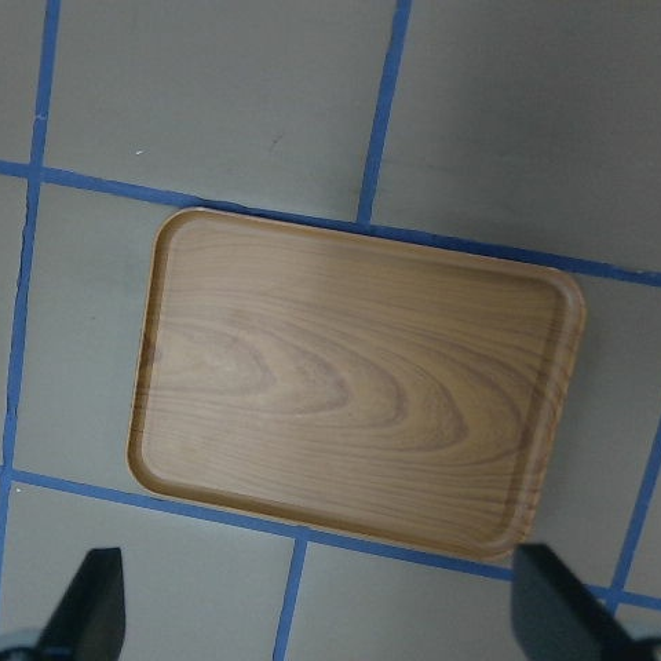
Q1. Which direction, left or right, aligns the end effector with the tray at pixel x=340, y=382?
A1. Right.

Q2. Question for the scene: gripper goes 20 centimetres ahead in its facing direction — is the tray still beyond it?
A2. Yes.

